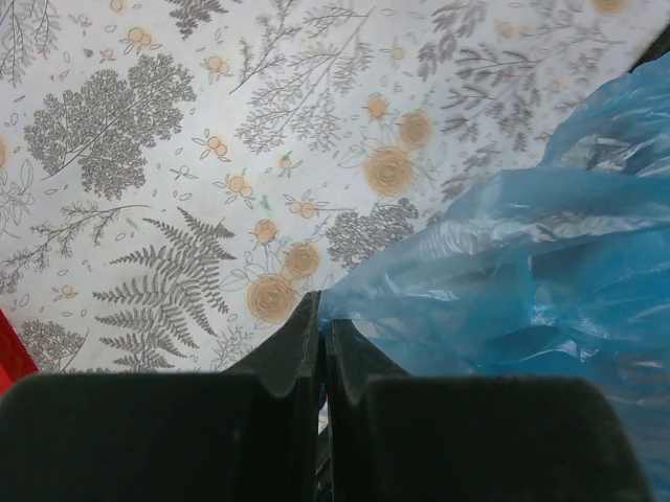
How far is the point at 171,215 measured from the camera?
0.325 m

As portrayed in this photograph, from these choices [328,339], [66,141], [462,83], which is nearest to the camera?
[328,339]

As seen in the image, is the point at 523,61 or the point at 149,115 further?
the point at 523,61

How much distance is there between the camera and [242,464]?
1.21 inches

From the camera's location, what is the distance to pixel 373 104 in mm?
342

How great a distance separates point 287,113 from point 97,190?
0.523ft

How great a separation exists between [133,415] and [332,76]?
13.43 inches

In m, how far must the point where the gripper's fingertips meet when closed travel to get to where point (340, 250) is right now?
0.204

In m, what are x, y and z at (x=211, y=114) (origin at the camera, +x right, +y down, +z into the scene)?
(-0.090, -0.110, 0.322)

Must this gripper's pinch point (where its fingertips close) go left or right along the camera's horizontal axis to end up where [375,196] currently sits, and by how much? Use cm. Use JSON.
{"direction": "right", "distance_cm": 4.3}

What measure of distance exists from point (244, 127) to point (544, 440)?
328 millimetres

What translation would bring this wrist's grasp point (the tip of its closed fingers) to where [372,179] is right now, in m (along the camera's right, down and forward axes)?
(0.040, -0.082, 0.200)

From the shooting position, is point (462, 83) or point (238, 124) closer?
point (238, 124)

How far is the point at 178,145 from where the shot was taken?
1.050ft

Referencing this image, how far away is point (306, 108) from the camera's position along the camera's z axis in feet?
1.093

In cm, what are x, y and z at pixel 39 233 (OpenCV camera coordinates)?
(-22.0, -1.6, 31.1)

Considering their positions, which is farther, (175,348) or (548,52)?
(548,52)

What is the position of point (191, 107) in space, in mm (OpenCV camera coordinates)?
(-106, -115, 318)

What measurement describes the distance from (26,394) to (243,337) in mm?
322

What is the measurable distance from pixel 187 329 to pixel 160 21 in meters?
0.241

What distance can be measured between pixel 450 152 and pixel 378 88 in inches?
3.28

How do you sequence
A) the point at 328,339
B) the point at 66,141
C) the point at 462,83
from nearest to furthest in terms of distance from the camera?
the point at 328,339 → the point at 66,141 → the point at 462,83

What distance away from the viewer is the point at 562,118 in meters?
0.371

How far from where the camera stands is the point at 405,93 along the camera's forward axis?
34.5 cm

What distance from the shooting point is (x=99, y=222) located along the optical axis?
1.040 ft

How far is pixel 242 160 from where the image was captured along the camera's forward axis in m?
0.329

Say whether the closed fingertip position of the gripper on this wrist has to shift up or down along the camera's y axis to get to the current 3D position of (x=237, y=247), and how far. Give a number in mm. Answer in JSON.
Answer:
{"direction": "up", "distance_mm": 24}
